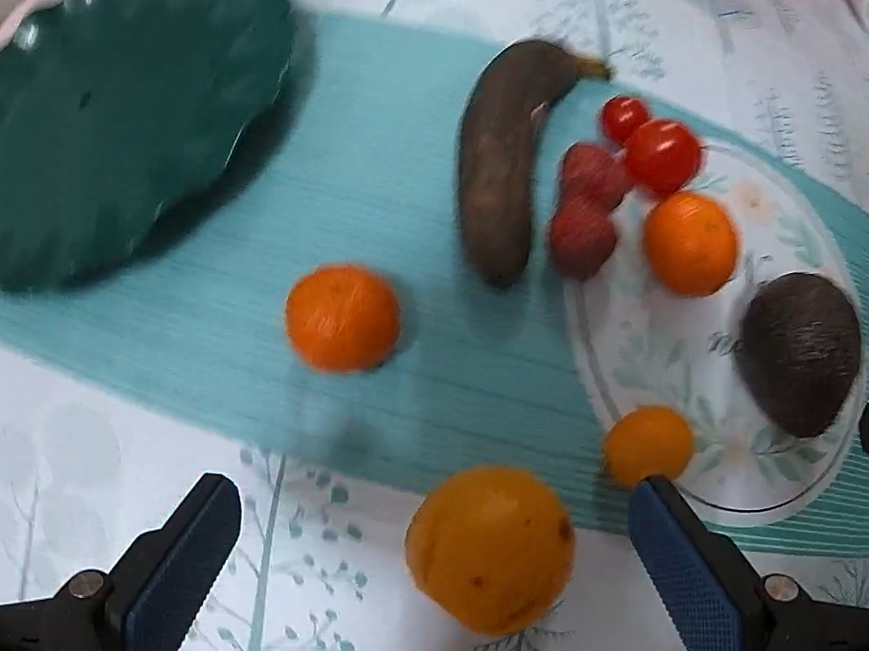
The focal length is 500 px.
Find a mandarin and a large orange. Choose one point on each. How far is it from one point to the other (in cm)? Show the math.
Mandarin: at (342, 318), depth ≈ 15.8 cm
Large orange: at (491, 549), depth ≈ 12.8 cm
Offset in the image plane ≈ 7.8 cm
Depth offset = 15.8 - 12.8 = 3.0 cm
Straight-line distance = sqrt(offset in the image plane^2 + depth offset^2) = sqrt(7.8^2 + 3.0^2) = 8.4 cm
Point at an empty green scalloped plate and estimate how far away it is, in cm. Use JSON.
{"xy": [106, 117], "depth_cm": 20.0}
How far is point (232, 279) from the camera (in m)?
0.19
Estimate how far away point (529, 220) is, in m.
0.18
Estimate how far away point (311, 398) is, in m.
0.18
